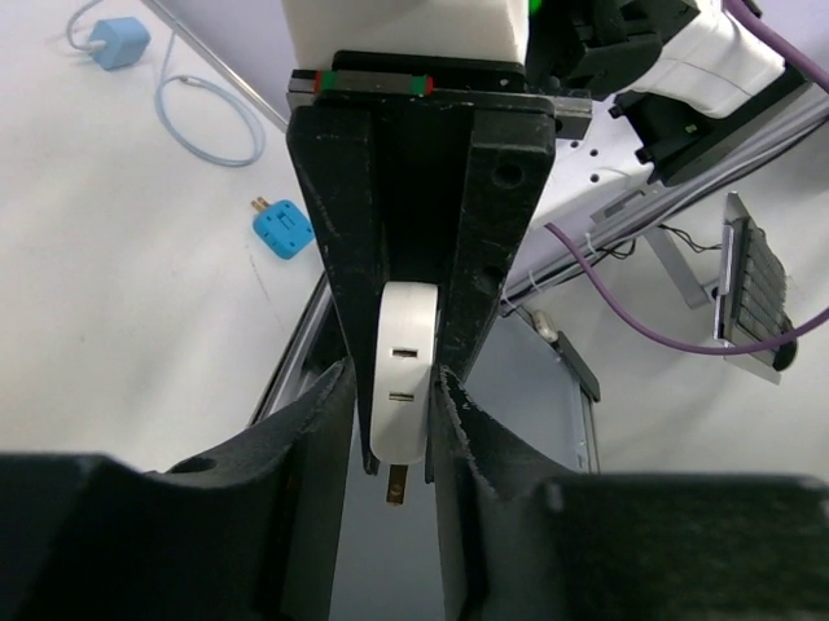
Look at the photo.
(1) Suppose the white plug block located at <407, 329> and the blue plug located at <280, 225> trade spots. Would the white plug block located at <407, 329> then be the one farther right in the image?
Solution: No.
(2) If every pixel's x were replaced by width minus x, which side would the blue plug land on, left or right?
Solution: Right.
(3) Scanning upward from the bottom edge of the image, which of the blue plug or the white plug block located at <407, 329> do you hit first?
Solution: The white plug block.
